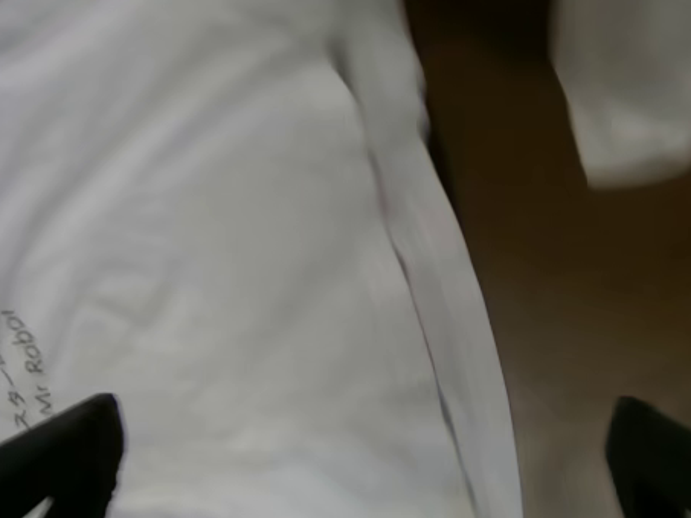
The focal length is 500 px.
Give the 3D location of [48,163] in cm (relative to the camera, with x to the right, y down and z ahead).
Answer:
(-18.7, -6.0, 31.6)

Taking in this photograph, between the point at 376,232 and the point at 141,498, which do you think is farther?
the point at 141,498

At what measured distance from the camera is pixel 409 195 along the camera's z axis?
237mm

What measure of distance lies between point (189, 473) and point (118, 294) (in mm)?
119

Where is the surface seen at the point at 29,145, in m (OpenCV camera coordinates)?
(-0.200, -0.072, 0.319)

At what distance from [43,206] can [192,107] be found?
0.13m

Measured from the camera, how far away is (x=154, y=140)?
28.5 centimetres

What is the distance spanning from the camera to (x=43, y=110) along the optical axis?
12.25 inches

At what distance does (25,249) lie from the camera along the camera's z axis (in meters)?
0.33

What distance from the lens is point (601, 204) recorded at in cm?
20.8

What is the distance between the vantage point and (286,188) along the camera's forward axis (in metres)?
0.26

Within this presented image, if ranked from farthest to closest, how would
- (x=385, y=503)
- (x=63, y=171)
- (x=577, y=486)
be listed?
(x=63, y=171)
(x=385, y=503)
(x=577, y=486)

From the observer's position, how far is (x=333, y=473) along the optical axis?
272 mm

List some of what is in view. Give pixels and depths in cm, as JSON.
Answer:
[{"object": "T-shirt", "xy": [185, 212], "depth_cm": 28.4}]

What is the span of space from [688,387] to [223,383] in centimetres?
23.4

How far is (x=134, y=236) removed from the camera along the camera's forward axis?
299 mm

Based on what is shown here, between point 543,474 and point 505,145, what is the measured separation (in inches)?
6.13

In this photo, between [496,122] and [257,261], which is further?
[257,261]
